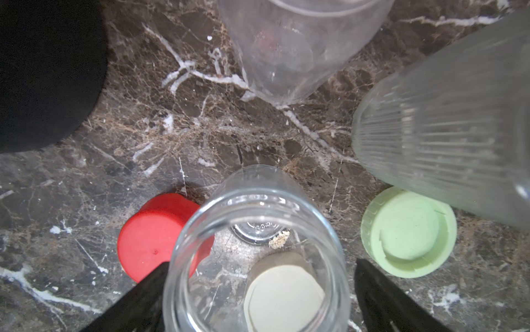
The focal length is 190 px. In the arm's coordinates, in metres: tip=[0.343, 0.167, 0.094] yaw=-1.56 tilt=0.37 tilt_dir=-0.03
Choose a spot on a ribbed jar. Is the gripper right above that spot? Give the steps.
Ribbed jar: at (445, 121)
Where the gripper would land: (263, 212)
Offset right in the picture ≈ 0.071 m
Offset up in the picture ≈ 0.069 m
Picture right, in the arm's axes = (cos(yaw), sin(yaw)) = (cos(-1.56), sin(-1.56)) = (0.011, -1.000)
Picture up, in the arm's axes = (-sin(yaw), cos(yaw)) = (1.000, 0.011)
Move = offset right × picture right + offset up × picture up = 0.071 × (0.011, -1.000) + 0.069 × (1.000, 0.011) = (0.070, -0.070) m
New position = tip + move = (0.343, 0.167) + (0.070, -0.070) = (0.413, 0.097) m
Distance to move = √(0.070² + (-0.070)²) = 0.099 m
Lined up (within 0.02 m)? 0.099 ≥ 0.02, so no
